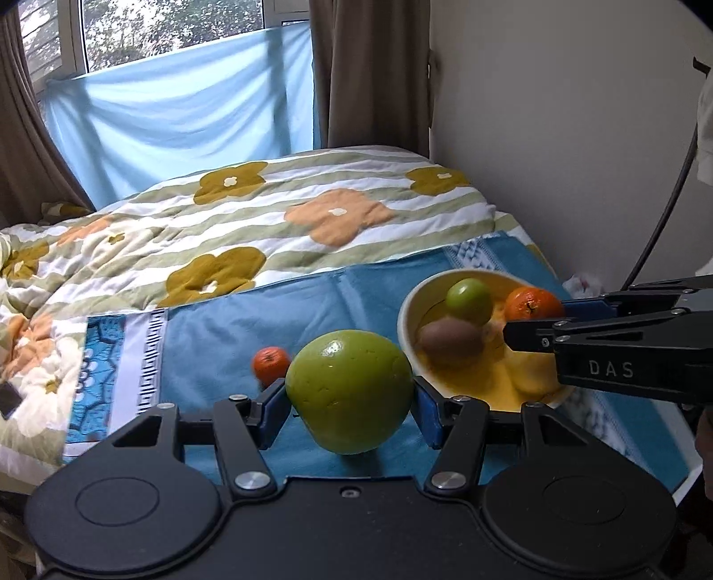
### how wide the large green apple @ (350, 385) is? Tell me briefly.
Close to 4.8 centimeters.

### How much distance separates the camera from the large green apple @ (350, 385)? Tell me briefly.
It's 11.9 centimeters away.

